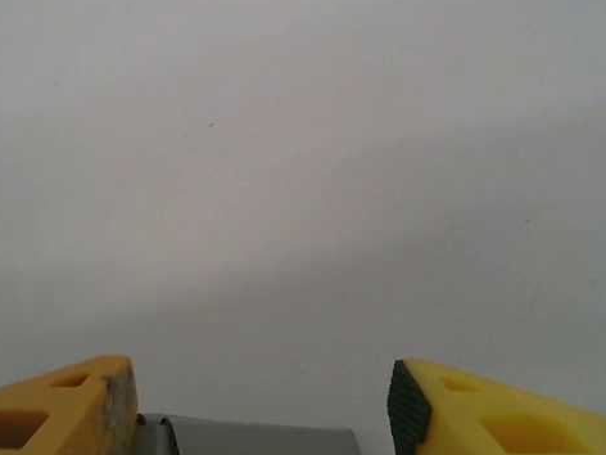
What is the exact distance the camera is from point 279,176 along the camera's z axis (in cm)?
22.8

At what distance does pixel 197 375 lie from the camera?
0.21 meters

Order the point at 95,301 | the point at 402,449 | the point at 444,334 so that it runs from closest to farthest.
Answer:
the point at 402,449 → the point at 444,334 → the point at 95,301

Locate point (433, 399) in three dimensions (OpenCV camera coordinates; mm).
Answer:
(20, 27, 81)

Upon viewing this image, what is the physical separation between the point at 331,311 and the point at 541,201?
0.276 ft

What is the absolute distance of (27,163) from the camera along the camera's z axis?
31.7 cm

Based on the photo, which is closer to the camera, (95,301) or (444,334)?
(444,334)

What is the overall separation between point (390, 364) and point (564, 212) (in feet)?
0.26

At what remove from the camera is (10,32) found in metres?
0.39

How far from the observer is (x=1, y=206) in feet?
1.02

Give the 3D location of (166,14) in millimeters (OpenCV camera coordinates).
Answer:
(-88, -137, 309)

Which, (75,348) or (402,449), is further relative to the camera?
(75,348)

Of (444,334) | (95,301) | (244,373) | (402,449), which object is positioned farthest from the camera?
(95,301)

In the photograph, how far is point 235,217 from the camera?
0.755 feet

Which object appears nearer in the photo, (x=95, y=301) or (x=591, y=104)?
(x=591, y=104)

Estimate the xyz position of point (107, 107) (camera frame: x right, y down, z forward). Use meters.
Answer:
(-0.123, -0.075, 0.301)

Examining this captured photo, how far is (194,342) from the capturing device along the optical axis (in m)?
0.22

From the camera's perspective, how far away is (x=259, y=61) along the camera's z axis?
259 millimetres

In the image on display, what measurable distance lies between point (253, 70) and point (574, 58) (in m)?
0.14

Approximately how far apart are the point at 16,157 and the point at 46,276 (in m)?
0.11

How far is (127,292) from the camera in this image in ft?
0.79

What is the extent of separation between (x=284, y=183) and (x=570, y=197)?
111 mm
